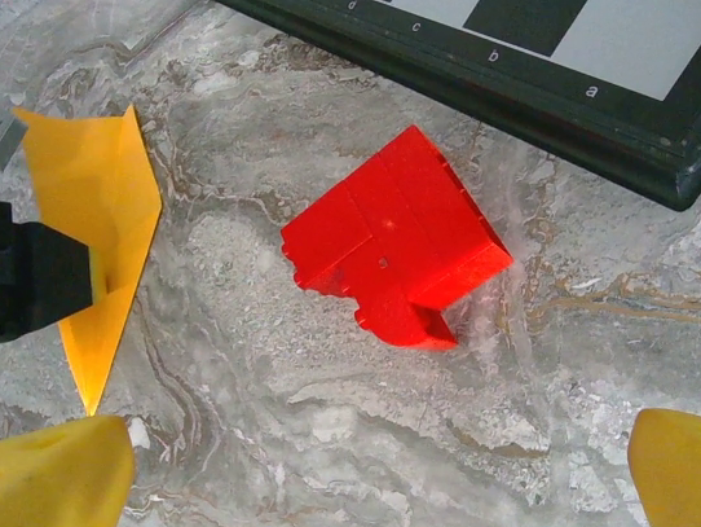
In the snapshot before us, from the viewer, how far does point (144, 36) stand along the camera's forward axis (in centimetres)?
38.7

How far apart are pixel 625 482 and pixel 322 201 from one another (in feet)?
0.511

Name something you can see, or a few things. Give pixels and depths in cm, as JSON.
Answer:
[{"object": "small red plastic block", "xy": [396, 236], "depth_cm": 19.8}]

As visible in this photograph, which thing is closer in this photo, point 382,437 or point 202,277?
point 382,437

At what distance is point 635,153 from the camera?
0.498 feet

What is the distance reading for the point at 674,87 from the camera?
0.148 metres

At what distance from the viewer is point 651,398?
169 mm

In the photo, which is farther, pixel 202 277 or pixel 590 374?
pixel 202 277

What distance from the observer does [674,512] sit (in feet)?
0.265

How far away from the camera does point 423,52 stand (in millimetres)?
199

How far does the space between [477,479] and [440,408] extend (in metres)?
0.030

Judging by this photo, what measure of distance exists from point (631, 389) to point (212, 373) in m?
0.202

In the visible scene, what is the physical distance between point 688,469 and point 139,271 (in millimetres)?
313

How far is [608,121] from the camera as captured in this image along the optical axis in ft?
0.512

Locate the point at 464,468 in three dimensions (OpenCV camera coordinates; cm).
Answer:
(4.5, 8.0, 19.7)

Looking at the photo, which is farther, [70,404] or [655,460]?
[70,404]

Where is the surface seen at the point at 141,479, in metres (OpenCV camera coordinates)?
(-0.115, 0.119, 0.287)

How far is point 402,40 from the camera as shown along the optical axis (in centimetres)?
20.6
